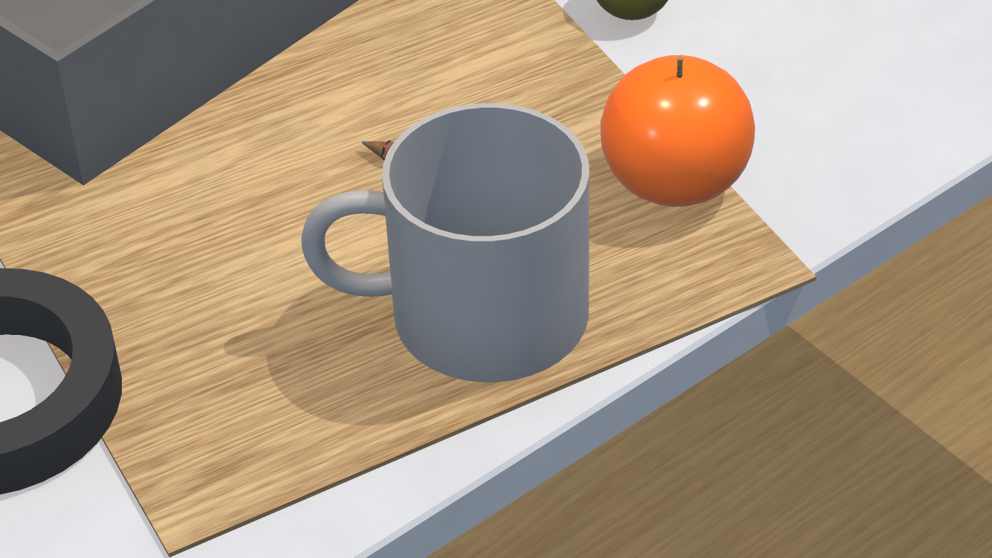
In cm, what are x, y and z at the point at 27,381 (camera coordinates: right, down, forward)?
(-20.3, 4.4, 97.6)

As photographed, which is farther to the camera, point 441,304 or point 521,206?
point 521,206

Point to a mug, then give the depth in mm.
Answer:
(476, 280), 921 mm

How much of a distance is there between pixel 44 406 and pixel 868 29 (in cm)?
46.2

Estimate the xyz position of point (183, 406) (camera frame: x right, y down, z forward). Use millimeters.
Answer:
(-133, 54, 959)

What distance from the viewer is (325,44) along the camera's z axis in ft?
3.71

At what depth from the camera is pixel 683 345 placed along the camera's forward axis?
0.98 metres

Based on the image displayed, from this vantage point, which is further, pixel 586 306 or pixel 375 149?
pixel 375 149

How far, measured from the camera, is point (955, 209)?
106.5 cm

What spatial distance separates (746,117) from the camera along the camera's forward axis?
101.0cm

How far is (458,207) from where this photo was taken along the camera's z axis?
1002 mm

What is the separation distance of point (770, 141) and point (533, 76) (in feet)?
0.40

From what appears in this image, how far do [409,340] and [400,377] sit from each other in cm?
1.7

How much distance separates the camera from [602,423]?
0.96 m

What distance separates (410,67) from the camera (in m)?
1.12

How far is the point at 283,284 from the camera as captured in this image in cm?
101.0

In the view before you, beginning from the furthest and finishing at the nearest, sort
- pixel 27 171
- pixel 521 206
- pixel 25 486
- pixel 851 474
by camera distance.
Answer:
pixel 851 474 → pixel 27 171 → pixel 521 206 → pixel 25 486

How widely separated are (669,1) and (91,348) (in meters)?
0.37
